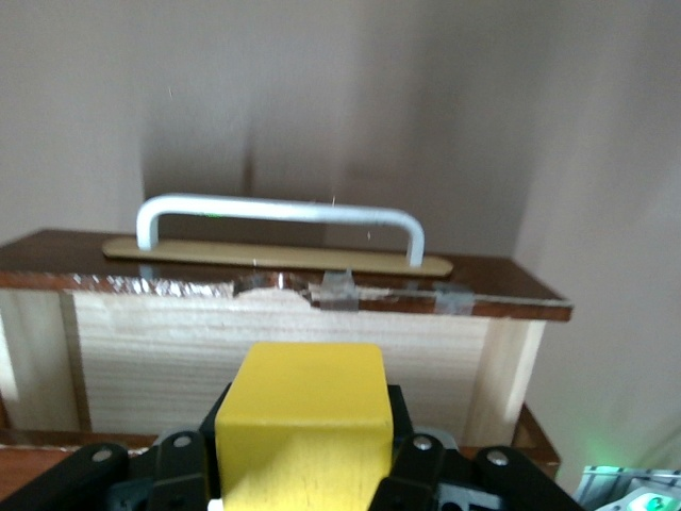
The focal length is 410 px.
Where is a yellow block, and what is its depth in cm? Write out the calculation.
Location: (303, 423)
Edges: (216, 426), (392, 426)
Size in pixels = 392 - 216 = 176 px
True size ≈ 4.9 cm
Distance = focal length * true size / size in pixels = 410 * 4.9 / 176 = 11.4 cm
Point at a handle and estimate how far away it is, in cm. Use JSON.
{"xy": [176, 202], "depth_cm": 22.7}
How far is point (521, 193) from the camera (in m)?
0.393
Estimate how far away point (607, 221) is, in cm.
40.7
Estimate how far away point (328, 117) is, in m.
0.361
